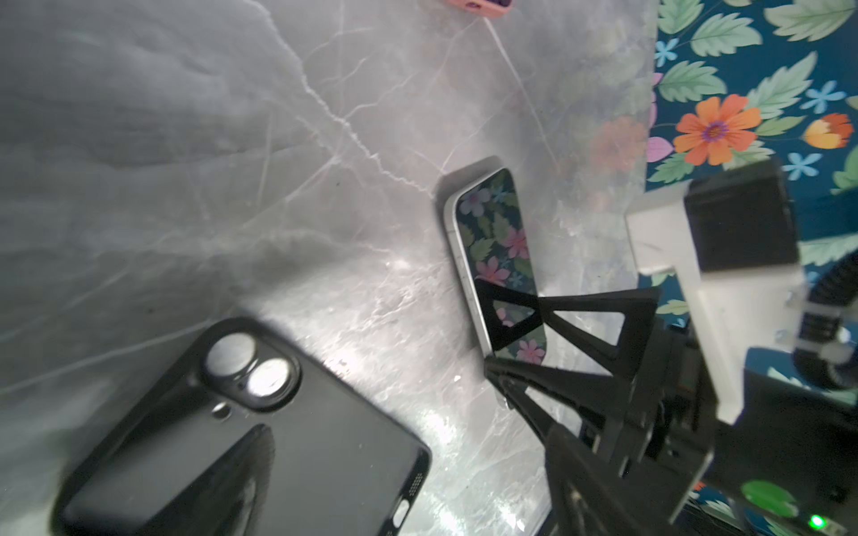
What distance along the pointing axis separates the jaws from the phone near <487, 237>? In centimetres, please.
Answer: 11.7
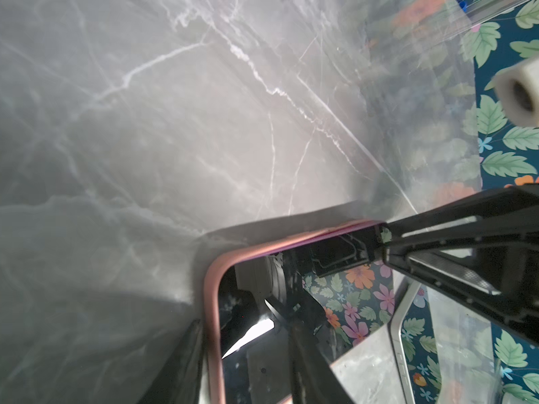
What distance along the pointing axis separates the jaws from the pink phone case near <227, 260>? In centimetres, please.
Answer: 1.9
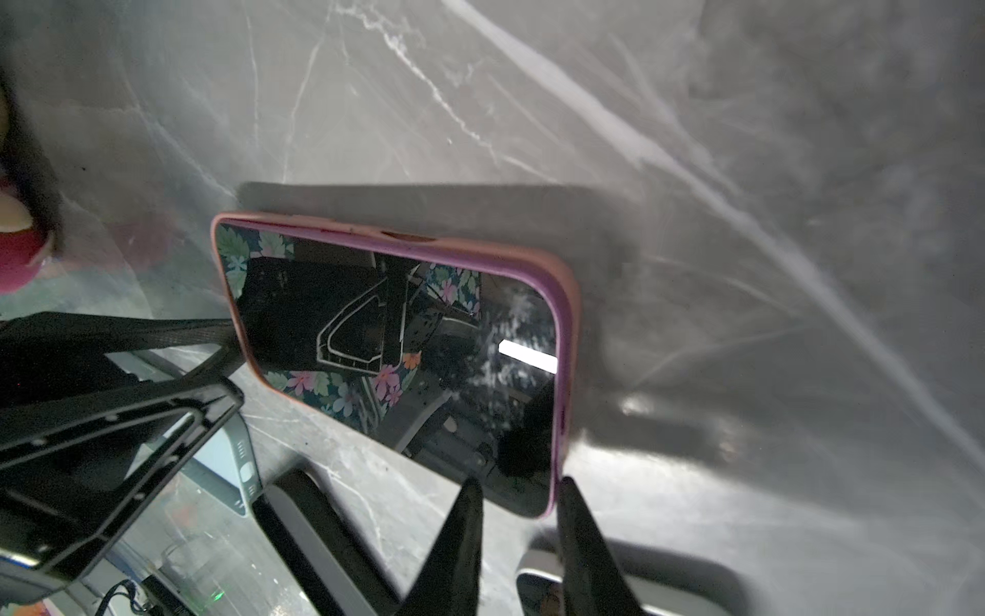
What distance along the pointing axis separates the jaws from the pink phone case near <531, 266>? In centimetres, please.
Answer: 1.8
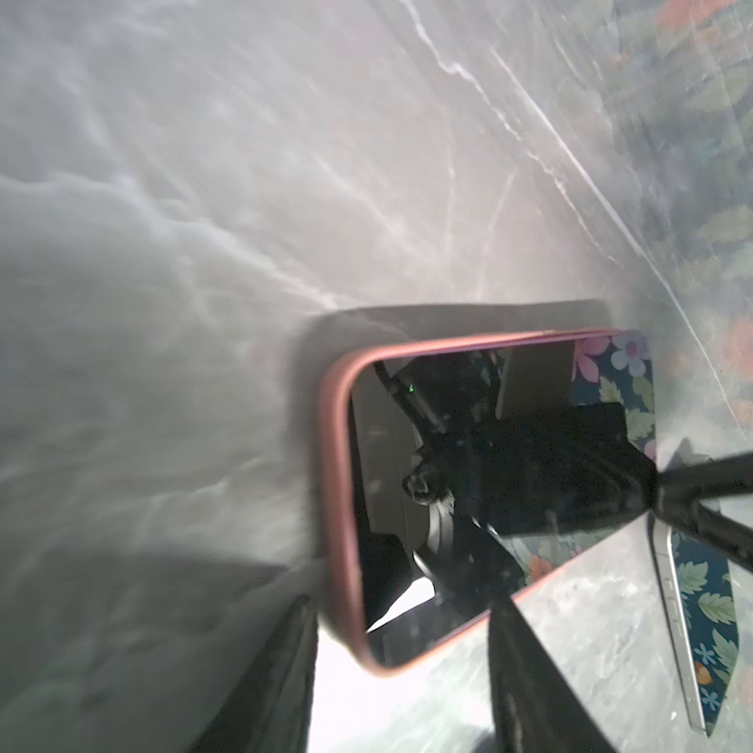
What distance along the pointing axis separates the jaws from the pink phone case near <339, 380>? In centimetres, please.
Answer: 2.4
